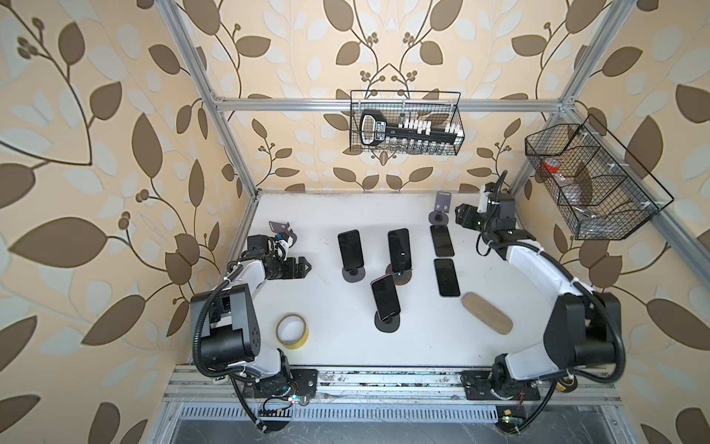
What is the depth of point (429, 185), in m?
1.232
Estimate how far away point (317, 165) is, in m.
1.149
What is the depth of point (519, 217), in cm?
119.3
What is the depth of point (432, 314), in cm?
87.6
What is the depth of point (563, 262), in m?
0.957
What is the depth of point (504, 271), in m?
0.980
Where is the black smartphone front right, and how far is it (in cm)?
(442, 242), 105.8 cm
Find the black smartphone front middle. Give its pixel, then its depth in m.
(385, 295), 0.784 m
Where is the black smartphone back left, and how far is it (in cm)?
(351, 241), 87.5 cm
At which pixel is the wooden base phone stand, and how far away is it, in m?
(402, 278), 0.964 m
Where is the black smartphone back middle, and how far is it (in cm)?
(398, 239), 88.0 cm
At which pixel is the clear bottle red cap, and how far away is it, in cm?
(550, 166), 89.4 cm
